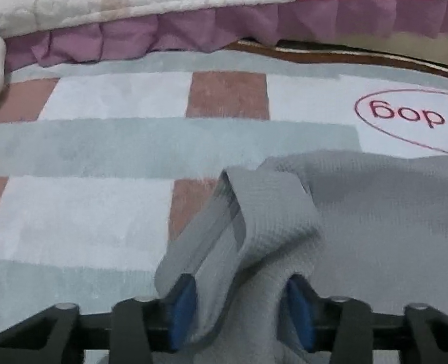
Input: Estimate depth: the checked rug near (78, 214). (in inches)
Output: 9.3
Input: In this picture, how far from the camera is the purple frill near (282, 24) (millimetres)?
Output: 340
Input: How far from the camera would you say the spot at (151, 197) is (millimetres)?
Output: 244
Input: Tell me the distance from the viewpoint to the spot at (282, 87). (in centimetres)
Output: 32.0
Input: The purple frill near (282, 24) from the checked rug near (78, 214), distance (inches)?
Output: 10.3
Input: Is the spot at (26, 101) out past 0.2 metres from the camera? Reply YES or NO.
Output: YES.
